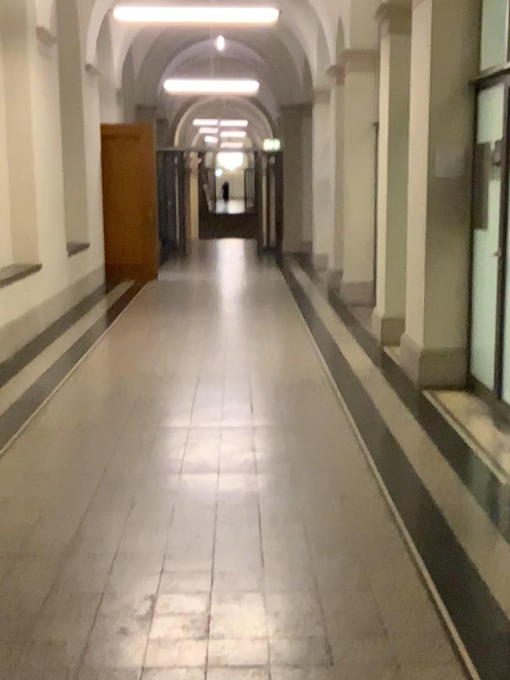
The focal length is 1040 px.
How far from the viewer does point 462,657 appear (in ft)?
10.8

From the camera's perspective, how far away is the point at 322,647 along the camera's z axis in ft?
11.1

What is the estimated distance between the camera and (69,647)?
11.1 feet

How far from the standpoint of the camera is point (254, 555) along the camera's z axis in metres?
4.19
